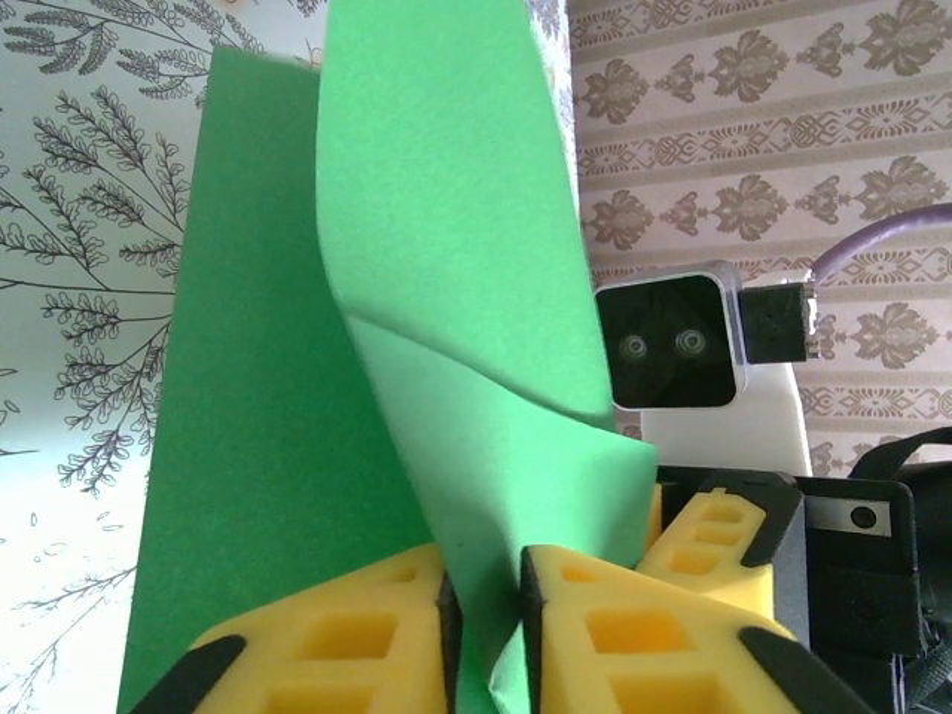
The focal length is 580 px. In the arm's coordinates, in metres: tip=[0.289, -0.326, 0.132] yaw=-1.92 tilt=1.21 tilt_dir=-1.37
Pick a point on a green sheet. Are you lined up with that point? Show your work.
Green sheet: pixel (448, 256)
Spot straight below the gripper: (57, 515)
Offset right in the picture: about -0.010 m (as if seen from straight overhead; perspective puts the point's pixel right of the landing spot)
Offset up in the picture: about 0.050 m
Picture right, in the arm's axes = (cos(yaw), sin(yaw)) = (cos(-1.92), sin(-1.92)) = (-0.342, -0.940)
Picture up, in the arm's axes = (-sin(yaw), cos(yaw)) = (0.940, -0.342)
Move = offset right * picture right + offset up * picture up = -0.010 * (-0.342, -0.940) + 0.050 * (0.940, -0.342) = (0.050, -0.008) m
New position = tip + move = (0.289, -0.326) + (0.050, -0.008) = (0.339, -0.334) m
Distance to move = sqrt(0.050^2 + (-0.008)^2) = 0.051 m
Lined up (within 0.02 m)? 0.051 >= 0.02, so no
